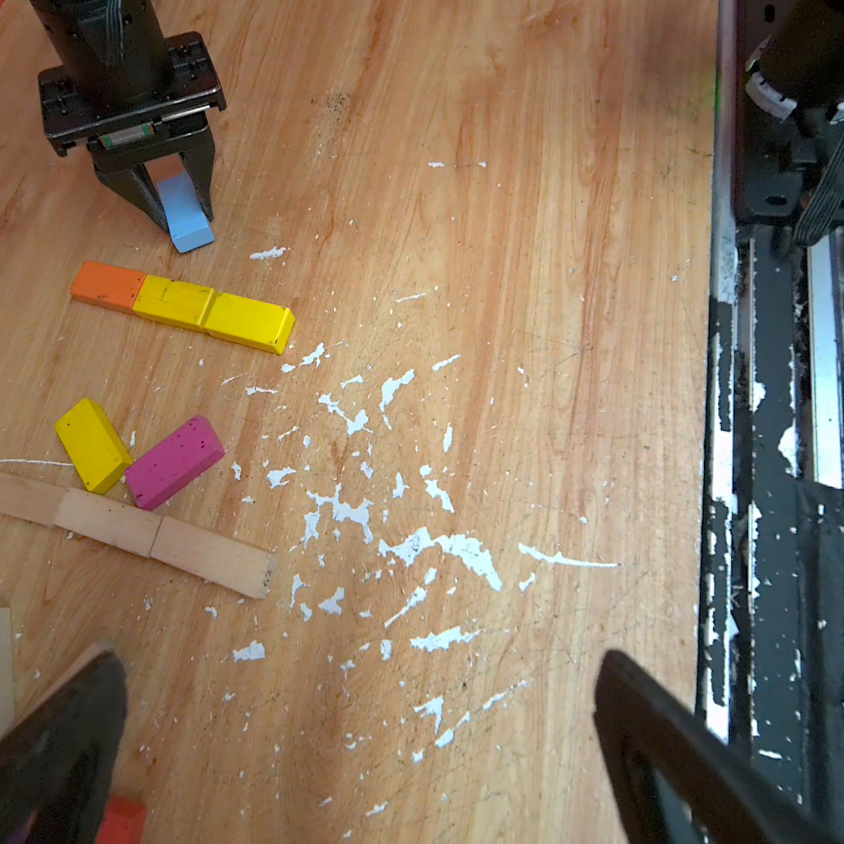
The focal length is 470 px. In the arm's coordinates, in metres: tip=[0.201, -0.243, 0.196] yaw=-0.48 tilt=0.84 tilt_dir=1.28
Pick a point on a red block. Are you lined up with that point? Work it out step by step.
Red block: pixel (119, 816)
Spot straight below the gripper: (427, 622)
Gap right in the picture ≈ -0.168 m
Gap up in the picture ≈ -0.090 m
Picture right, in the arm's axes = (cos(yaw), sin(yaw)) = (cos(-0.48), sin(-0.48)) = (0.887, -0.462)
Picture up, in the arm's axes = (-sin(yaw), cos(yaw)) = (0.462, 0.887)
Move = gap right * picture right + gap up * picture up = -0.168 * (0.887, -0.462) + (-0.090) * (0.462, 0.887) = (-0.191, -0.002) m
New position = tip + move = (0.201, -0.243) + (-0.191, -0.002) = (0.010, -0.245) m
Length of the move = sqrt((-0.191)^2 + (-0.002)^2) = 0.191 m
Lined up (within 0.02 m)? 0.191 >= 0.02, so no
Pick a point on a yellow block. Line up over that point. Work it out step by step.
Yellow block: pixel (100, 455)
Spot straight below the gripper: (427, 622)
Gap right in the picture ≈ -0.213 m
Gap up in the picture ≈ 0.098 m
Picture right, in the arm's axes = (cos(yaw), sin(yaw)) = (cos(-0.48), sin(-0.48)) = (0.887, -0.462)
Picture up, in the arm's axes = (-sin(yaw), cos(yaw)) = (0.462, 0.887)
Move = gap right * picture right + gap up * picture up = -0.213 * (0.887, -0.462) + 0.098 * (0.462, 0.887) = (-0.144, 0.185) m
New position = tip + move = (0.201, -0.243) + (-0.144, 0.185) = (0.057, -0.058) m
Length of the move = sqrt((-0.144)^2 + 0.185^2) = 0.234 m
Already lined up (within 0.02 m)? 0.234 >= 0.02, so no
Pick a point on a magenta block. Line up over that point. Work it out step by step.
Magenta block: pixel (189, 449)
Spot straight below the gripper: (427, 622)
Gap right in the picture ≈ -0.147 m
Gap up in the picture ≈ 0.097 m
Picture right, in the arm's axes = (cos(yaw), sin(yaw)) = (cos(-0.48), sin(-0.48)) = (0.887, -0.462)
Picture up, in the arm's axes = (-sin(yaw), cos(yaw)) = (0.462, 0.887)
Move = gap right * picture right + gap up * picture up = -0.147 * (0.887, -0.462) + 0.097 * (0.462, 0.887) = (-0.086, 0.154) m
New position = tip + move = (0.201, -0.243) + (-0.086, 0.154) = (0.115, -0.089) m
Length of the move = sqrt((-0.086)^2 + 0.154^2) = 0.176 m
Already lined up (within 0.02 m)? 0.176 >= 0.02, so no
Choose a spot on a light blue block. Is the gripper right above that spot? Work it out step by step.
Light blue block: pixel (189, 226)
Spot straight below the gripper: (427, 622)
Gap right in the picture ≈ -0.163 m
Gap up in the picture ≈ 0.260 m
Picture right, in the arm's axes = (cos(yaw), sin(yaw)) = (cos(-0.48), sin(-0.48)) = (0.887, -0.462)
Picture up, in the arm's axes = (-sin(yaw), cos(yaw)) = (0.462, 0.887)
Move = gap right * picture right + gap up * picture up = -0.163 * (0.887, -0.462) + 0.260 * (0.462, 0.887) = (-0.024, 0.306) m
New position = tip + move = (0.201, -0.243) + (-0.024, 0.306) = (0.177, 0.063) m
Length of the move = sqrt((-0.024)^2 + 0.306^2) = 0.307 m
Lined up (within 0.02 m)? 0.307 >= 0.02, so no
